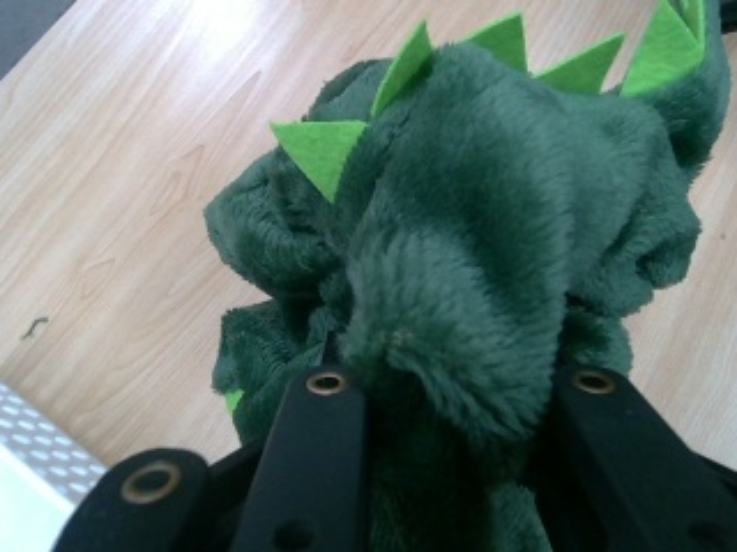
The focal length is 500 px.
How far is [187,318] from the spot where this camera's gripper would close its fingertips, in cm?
23.7

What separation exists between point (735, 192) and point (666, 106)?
262 millimetres

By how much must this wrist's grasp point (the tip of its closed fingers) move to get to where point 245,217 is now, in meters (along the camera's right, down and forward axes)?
(-0.044, -0.023, 0.018)

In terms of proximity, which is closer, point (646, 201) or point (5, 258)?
point (646, 201)

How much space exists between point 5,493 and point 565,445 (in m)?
0.34

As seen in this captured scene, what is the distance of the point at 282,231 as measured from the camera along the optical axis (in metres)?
0.12

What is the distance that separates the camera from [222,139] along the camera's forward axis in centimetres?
35.4

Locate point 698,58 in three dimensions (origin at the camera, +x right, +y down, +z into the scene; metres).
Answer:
(0.059, -0.039, 0.087)

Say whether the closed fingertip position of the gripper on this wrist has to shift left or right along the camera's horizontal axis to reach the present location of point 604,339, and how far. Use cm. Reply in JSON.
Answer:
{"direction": "right", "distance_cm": 3.3}

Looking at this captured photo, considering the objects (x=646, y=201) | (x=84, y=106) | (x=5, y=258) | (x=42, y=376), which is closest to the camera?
(x=646, y=201)

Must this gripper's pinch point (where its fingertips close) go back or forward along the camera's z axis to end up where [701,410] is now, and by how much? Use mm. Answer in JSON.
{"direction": "forward", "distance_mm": 145}

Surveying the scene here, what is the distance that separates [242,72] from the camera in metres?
0.37

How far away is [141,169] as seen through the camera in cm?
35.4

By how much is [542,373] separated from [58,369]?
0.33 m

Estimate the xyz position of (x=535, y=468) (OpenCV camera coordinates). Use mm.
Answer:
(26, 30, 77)

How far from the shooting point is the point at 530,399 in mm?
72

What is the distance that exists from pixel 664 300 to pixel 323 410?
272mm

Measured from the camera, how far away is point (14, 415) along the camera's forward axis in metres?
0.27

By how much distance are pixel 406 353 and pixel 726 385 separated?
0.27m

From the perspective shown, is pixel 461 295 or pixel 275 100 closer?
pixel 461 295

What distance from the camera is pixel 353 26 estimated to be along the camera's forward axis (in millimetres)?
372

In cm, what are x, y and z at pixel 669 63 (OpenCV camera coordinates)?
(5.5, -3.9, 9.0)

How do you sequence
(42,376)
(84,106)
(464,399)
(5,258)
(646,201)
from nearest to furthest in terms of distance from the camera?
(464,399)
(646,201)
(42,376)
(5,258)
(84,106)

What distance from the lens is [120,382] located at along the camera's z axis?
0.31 meters

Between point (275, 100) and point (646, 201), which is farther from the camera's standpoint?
point (275, 100)

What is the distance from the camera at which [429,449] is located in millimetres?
75

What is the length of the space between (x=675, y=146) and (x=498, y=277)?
53 mm
